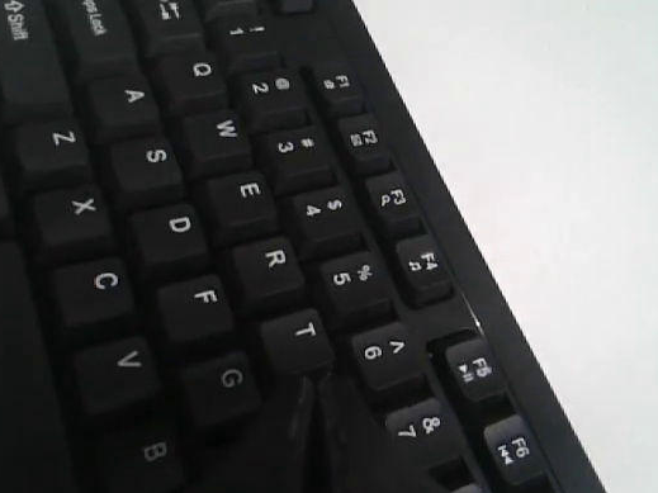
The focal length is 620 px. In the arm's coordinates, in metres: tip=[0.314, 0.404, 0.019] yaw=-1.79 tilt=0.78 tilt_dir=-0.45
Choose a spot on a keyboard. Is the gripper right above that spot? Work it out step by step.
Keyboard: at (178, 205)
Where the gripper would land: (300, 460)
Gap right in the image: about -0.030 m
Gap up in the image: about 0.057 m
Image right, in the arm's axes = (cos(yaw), sin(yaw)) = (cos(-1.79), sin(-1.79)) = (-0.217, -0.976)
Image up, in the arm's axes = (-sin(yaw), cos(yaw)) = (0.976, -0.217)
Move = gap right * image right + gap up * image up = -0.030 * (-0.217, -0.976) + 0.057 * (0.976, -0.217) = (0.062, 0.017) m
Goal = tip + move = (0.314, 0.404) + (0.062, 0.017) = (0.376, 0.421) m
Length of the move = sqrt(0.062^2 + 0.017^2) = 0.064 m
Lined up (within 0.02 m)? 0.064 >= 0.02, so no
